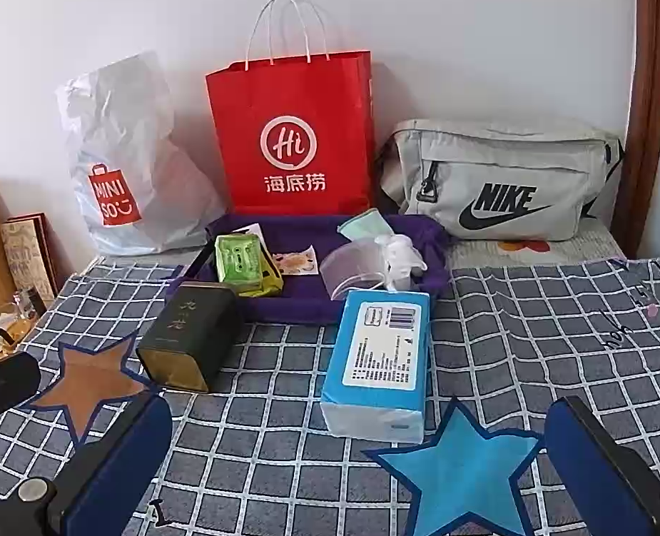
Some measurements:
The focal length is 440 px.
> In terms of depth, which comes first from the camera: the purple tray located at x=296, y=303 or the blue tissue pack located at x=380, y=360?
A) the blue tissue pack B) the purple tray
A
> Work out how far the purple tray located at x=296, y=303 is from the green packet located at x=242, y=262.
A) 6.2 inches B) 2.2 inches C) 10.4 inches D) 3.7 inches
D
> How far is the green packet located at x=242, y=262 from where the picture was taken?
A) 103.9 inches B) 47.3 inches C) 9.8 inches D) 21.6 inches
D
